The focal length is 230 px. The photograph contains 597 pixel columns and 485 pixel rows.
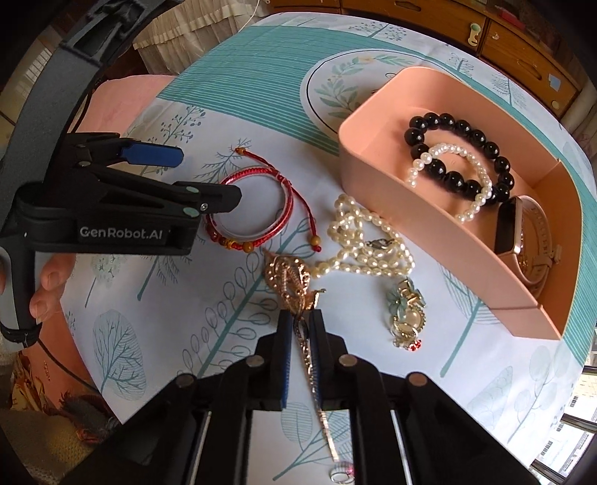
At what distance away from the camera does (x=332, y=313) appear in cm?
12.9

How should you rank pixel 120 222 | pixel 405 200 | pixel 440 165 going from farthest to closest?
pixel 440 165 > pixel 405 200 > pixel 120 222

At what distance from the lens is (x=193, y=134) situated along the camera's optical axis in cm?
18.7

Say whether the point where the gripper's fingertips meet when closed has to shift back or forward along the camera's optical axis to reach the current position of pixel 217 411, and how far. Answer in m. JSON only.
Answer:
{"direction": "back", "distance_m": 0.077}

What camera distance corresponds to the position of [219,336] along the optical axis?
0.138m

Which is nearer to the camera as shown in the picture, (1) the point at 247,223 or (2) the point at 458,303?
(2) the point at 458,303

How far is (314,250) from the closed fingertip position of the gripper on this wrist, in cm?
4.2

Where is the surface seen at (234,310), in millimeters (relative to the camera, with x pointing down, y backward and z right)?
(34, -140, -42)

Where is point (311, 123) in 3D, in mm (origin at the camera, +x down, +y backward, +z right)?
(-109, -163, 10)

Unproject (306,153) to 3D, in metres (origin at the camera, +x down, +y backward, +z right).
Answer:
(-0.077, -0.156, 0.005)

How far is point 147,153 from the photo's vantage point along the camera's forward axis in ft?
0.458

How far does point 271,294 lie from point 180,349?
0.272 feet

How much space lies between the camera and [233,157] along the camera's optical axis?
6.61 inches

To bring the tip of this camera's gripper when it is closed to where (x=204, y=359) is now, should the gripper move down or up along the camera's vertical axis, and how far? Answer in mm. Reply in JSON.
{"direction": "down", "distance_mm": 34}

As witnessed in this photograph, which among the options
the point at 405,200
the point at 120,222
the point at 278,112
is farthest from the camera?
the point at 278,112

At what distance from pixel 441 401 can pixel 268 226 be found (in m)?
0.127

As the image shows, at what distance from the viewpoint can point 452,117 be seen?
12.8 centimetres

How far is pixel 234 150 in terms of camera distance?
17.0 centimetres

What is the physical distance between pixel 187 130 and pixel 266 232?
15.9 centimetres

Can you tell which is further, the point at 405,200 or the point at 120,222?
the point at 405,200

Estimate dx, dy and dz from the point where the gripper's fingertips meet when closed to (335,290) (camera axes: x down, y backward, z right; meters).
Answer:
(-0.017, -0.002, 0.020)

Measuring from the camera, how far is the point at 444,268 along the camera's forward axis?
4.82 inches

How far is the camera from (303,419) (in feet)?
0.383

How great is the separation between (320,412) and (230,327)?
79 mm

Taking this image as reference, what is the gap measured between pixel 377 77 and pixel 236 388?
267 millimetres

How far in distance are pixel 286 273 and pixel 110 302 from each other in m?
0.184
